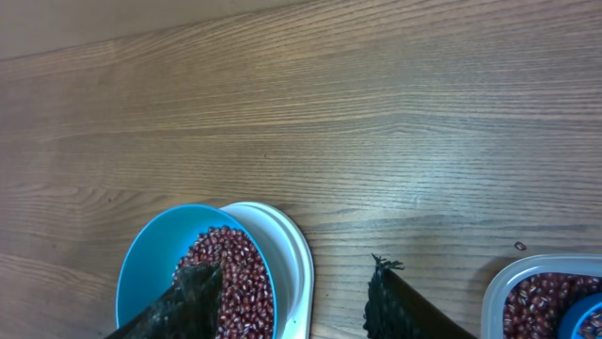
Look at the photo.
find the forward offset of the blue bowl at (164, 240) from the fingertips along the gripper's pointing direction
6.9 inches
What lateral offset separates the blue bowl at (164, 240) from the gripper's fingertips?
left 5.4 inches
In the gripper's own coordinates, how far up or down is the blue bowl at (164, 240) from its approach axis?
down 4.8 inches
